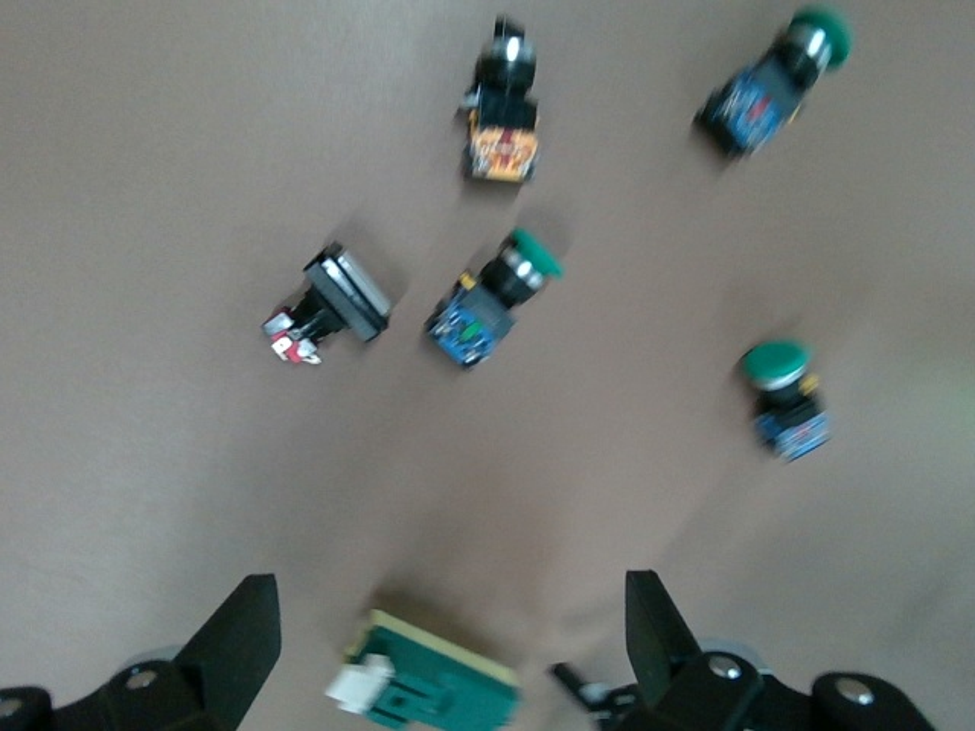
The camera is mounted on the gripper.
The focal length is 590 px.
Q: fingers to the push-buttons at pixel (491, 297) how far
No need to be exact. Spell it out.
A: Eighteen centimetres.
